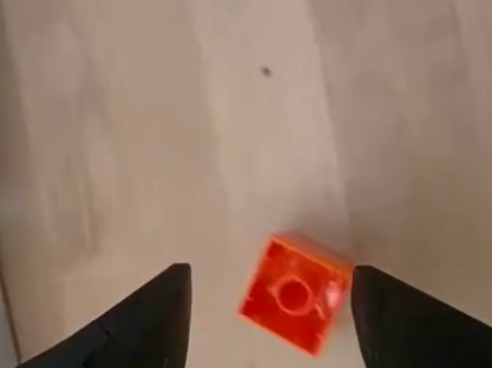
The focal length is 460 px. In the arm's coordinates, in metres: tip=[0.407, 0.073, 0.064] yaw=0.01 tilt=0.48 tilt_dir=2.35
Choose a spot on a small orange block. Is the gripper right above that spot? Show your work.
Small orange block: pixel (294, 292)
Where the gripper would land: (312, 266)
Gap right in the image ≈ -0.007 m
Gap up in the image ≈ -0.010 m
Image right, in the arm's axes = (cos(yaw), sin(yaw)) = (cos(0.01), sin(0.01)) = (1.000, 0.010)
Image up, in the arm's axes = (-sin(yaw), cos(yaw)) = (-0.010, 1.000)
Move = gap right × image right + gap up × image up = -0.007 × (1.000, 0.010) + (-0.010) × (-0.010, 1.000) = (-0.007, -0.010) m
New position = tip + move = (0.407, 0.073) + (-0.007, -0.010) = (0.400, 0.063) m
Distance to move = √((-0.007)² + (-0.010)²) = 0.012 m
Lined up (within 0.02 m)? 0.012 < 0.02, so yes
